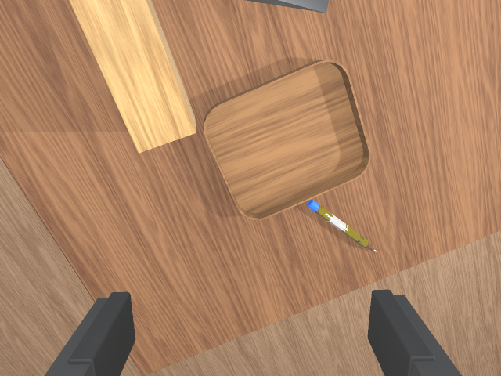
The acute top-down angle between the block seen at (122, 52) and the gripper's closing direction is 73 deg.
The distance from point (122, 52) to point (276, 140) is 16.9 centimetres.
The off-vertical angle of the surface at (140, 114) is 90 deg.
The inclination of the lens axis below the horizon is 68 deg.
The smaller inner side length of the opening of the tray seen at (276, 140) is 11.9 centimetres.
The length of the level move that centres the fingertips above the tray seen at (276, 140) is 7.6 centimetres.
